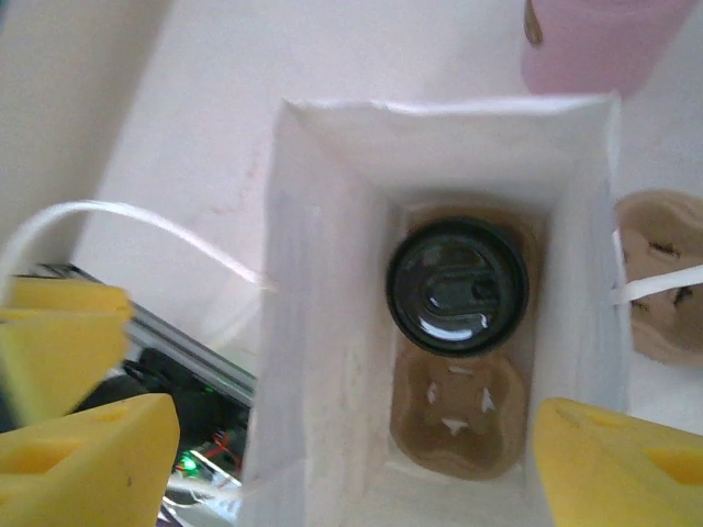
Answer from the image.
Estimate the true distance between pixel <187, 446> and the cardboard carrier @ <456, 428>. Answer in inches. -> 9.7 inches
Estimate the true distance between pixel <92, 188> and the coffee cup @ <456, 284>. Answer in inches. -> 19.8 inches
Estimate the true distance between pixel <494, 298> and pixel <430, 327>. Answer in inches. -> 1.7 inches
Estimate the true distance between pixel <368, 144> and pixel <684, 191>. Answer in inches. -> 11.9 inches
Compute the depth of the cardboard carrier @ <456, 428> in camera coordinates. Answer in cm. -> 37.3 centimeters
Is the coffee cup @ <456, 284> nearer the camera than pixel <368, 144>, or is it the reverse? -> pixel <368, 144>
